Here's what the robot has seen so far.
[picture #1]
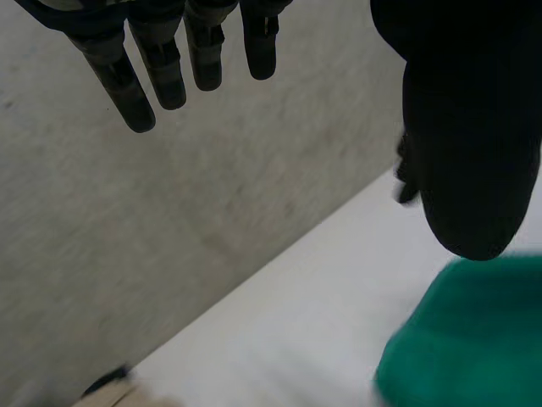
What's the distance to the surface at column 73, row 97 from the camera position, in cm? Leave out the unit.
57.8
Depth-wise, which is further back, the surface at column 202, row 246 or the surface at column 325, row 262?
surface at column 202, row 246
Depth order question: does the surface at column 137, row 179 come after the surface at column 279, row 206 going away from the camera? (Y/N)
N
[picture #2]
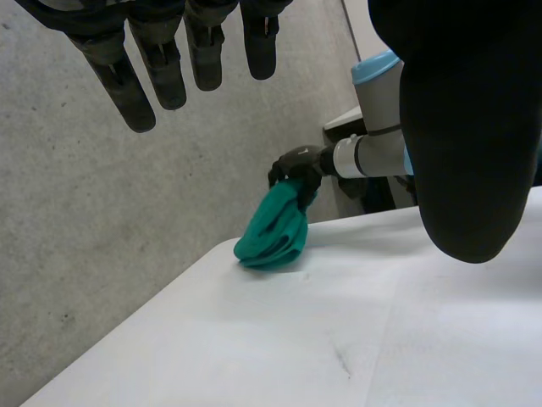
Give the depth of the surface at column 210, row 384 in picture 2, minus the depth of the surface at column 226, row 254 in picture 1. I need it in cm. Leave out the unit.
-29.0
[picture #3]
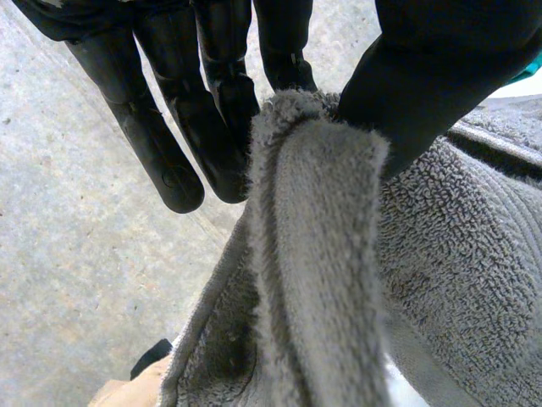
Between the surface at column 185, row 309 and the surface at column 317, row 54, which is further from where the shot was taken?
surface at column 317, row 54
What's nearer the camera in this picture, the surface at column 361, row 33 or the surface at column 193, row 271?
surface at column 193, row 271
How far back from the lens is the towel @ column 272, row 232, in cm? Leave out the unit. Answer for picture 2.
61.9
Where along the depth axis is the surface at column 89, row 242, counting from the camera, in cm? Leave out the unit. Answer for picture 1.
57.9
